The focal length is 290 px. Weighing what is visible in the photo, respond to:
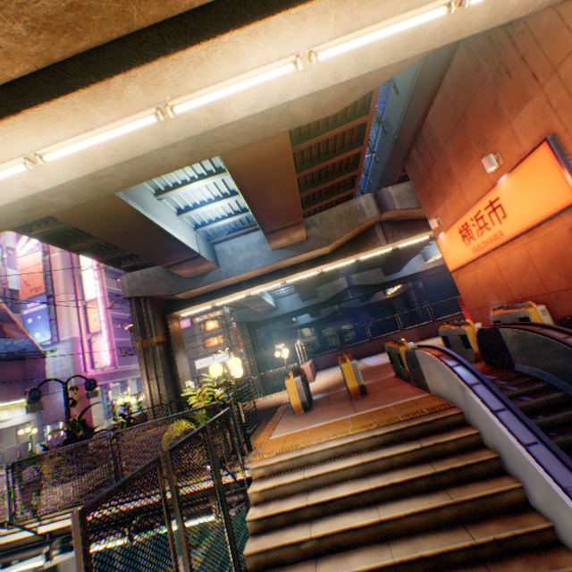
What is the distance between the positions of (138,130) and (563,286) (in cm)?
1049

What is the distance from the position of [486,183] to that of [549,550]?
9.09 m

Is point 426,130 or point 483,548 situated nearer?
point 483,548

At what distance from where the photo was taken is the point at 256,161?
8.95m

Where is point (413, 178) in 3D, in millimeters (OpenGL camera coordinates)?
(6060, 5125, -13609)

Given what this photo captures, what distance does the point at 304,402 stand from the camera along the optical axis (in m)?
8.41

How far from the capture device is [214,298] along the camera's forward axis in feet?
59.2

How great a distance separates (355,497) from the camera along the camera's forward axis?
4.42 m

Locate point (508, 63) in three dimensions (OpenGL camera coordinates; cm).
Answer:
(547, 549, -704)

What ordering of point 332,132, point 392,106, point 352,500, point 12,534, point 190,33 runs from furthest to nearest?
1. point 392,106
2. point 332,132
3. point 12,534
4. point 352,500
5. point 190,33

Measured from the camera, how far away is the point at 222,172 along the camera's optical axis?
431 inches

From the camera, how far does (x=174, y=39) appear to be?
13.4 feet

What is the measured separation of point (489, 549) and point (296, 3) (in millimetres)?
7499

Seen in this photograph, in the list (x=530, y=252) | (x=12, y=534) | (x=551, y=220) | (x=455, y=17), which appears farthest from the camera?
(x=530, y=252)

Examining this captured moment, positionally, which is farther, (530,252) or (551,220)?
(530,252)

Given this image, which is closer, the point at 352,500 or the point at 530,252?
the point at 352,500

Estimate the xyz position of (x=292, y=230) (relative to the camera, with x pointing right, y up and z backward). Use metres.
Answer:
(0.35, 2.89, -14.81)

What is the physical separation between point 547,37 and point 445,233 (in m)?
6.78

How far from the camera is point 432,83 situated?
10.2 metres

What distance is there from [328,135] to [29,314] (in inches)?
1243

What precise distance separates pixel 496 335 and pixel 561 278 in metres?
2.68

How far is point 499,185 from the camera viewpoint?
827 cm

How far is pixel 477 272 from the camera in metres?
10.9
